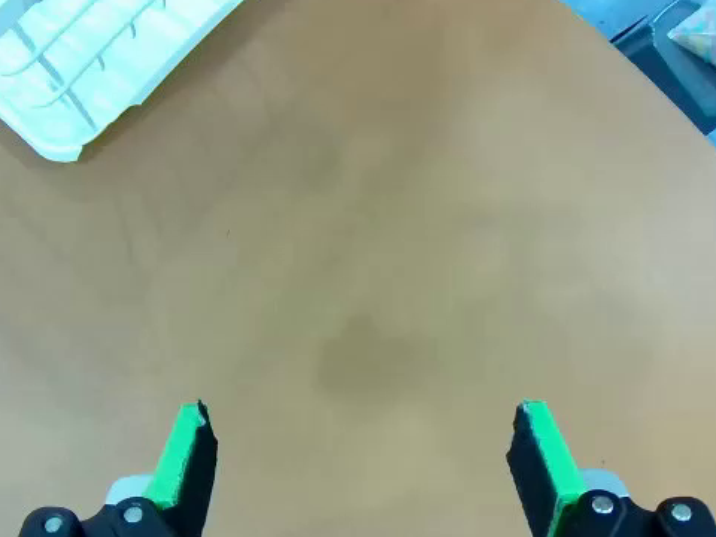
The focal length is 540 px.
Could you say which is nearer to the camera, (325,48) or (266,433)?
(266,433)

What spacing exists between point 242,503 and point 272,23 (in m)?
0.297

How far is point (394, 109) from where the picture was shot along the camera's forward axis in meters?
0.330

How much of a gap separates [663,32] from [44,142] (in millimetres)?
1090

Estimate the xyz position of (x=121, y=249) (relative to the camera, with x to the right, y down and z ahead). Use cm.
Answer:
(-13.8, -1.1, 29.5)

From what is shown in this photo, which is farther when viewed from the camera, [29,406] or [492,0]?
[492,0]

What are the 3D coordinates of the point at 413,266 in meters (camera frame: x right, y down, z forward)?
(0.033, -0.001, 0.318)

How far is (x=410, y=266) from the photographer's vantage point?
1.042 feet

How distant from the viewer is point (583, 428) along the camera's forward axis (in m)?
0.320

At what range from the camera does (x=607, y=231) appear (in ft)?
1.117

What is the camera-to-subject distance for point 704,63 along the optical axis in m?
0.910

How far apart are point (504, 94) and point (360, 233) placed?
139mm

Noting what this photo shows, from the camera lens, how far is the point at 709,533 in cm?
8.0

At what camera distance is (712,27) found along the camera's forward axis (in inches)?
33.36

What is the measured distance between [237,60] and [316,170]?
0.295 feet

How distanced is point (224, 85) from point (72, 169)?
0.107 meters

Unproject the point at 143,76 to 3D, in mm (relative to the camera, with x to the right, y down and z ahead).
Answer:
(-136, -121, 310)

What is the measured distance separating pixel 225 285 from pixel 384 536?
17.4cm

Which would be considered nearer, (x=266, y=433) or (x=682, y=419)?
(x=266, y=433)

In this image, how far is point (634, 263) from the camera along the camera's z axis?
0.341m

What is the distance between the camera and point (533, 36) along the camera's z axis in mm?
353
